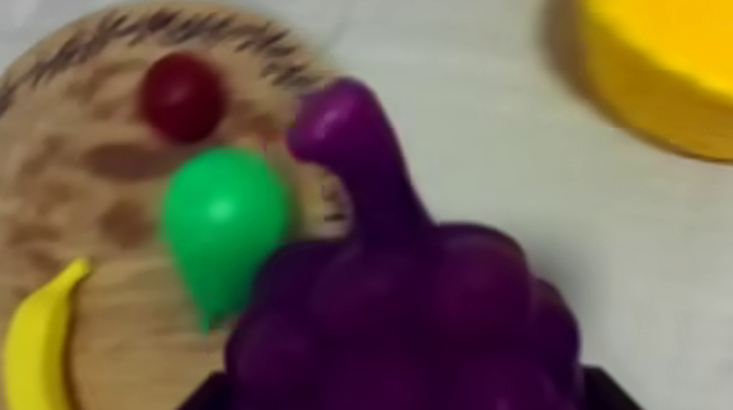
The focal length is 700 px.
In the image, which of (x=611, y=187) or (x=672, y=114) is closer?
(x=672, y=114)

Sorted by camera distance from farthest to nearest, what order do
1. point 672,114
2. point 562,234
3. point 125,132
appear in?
point 125,132
point 562,234
point 672,114

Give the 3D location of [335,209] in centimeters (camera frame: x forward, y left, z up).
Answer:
(36.1, 1.6, -0.2)

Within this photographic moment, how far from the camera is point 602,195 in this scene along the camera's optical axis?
356mm

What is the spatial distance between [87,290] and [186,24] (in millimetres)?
164

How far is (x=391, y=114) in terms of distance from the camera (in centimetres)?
38.1

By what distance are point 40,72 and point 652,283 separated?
0.38 m

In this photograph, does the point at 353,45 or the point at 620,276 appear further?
the point at 353,45

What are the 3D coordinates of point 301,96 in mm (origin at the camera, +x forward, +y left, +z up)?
(379, 36, 59)

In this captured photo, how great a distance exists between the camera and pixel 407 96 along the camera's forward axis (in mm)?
384

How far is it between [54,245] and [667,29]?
38.1 centimetres

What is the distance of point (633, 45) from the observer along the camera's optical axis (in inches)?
10.80

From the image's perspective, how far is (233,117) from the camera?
0.39 metres

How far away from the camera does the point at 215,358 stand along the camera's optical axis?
35.2 centimetres

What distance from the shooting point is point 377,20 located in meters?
0.40

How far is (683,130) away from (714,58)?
0.09 meters

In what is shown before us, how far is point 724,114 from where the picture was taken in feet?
0.91

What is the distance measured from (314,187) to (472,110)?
3.75 inches

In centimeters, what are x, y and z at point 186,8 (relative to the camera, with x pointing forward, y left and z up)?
(40.1, 10.9, 11.8)

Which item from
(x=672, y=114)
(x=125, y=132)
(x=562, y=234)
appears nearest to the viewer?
(x=672, y=114)

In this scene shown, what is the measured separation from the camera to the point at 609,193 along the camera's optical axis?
356mm

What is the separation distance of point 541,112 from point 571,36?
0.05 metres

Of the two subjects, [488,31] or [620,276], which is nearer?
[620,276]
